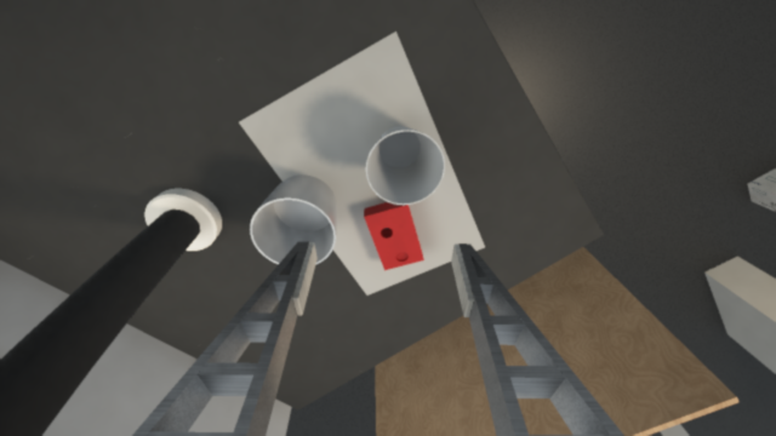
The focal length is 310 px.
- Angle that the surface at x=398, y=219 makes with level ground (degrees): 0
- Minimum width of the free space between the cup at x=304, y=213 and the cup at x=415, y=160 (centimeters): 6
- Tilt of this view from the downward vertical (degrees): 31
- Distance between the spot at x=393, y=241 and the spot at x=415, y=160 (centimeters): 12
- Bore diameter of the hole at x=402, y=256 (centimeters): 2
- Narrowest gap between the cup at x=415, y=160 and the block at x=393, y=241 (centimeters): 4
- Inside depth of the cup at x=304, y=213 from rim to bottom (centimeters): 7
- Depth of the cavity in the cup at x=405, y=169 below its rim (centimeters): 7
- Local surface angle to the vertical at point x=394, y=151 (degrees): 90
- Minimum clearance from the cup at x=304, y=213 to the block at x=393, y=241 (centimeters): 4
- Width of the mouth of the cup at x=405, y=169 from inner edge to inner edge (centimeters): 8
